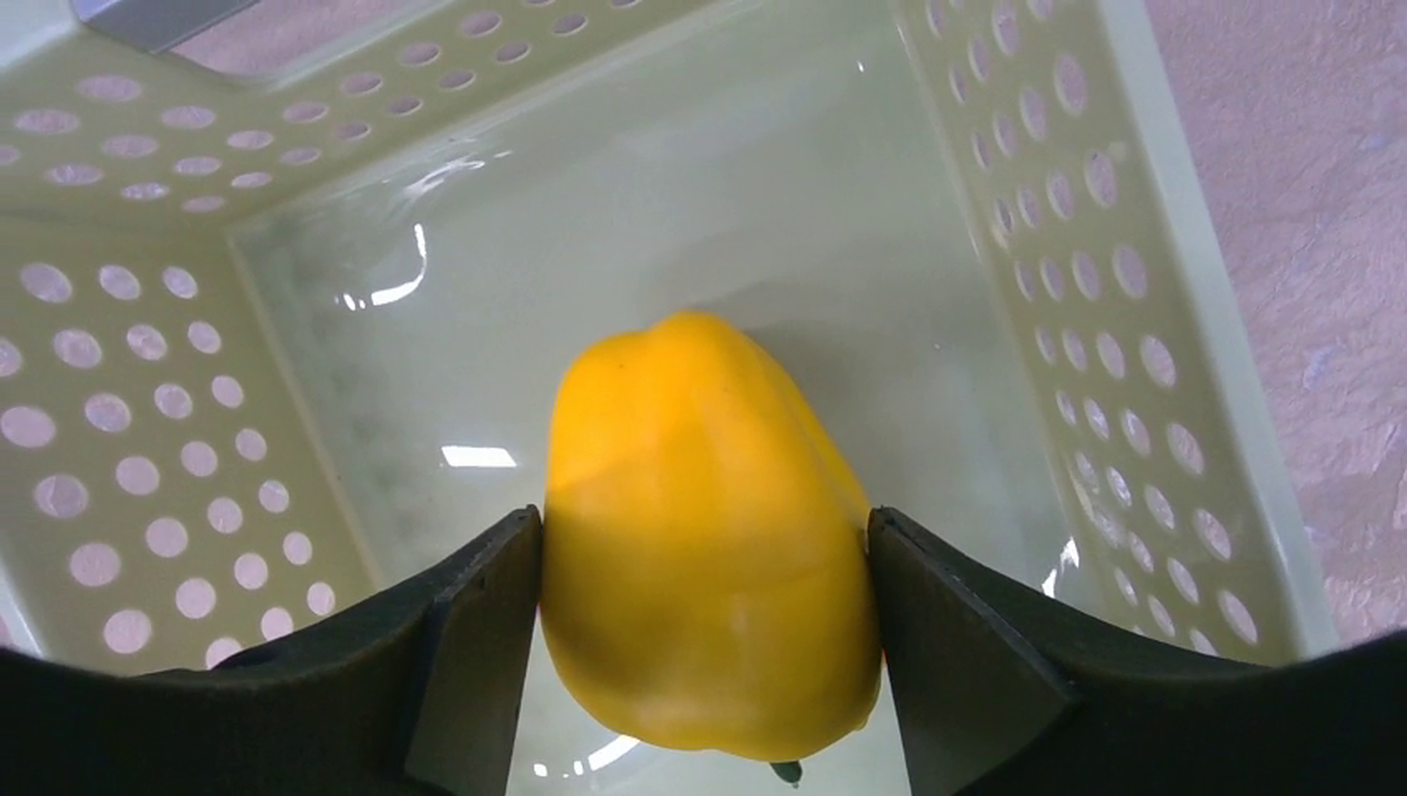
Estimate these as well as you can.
The breadth of the yellow pepper at x=710, y=626 is about 0.059 m.
The yellow pepper at x=710, y=626 appears at a camera distance of 0.121 m.
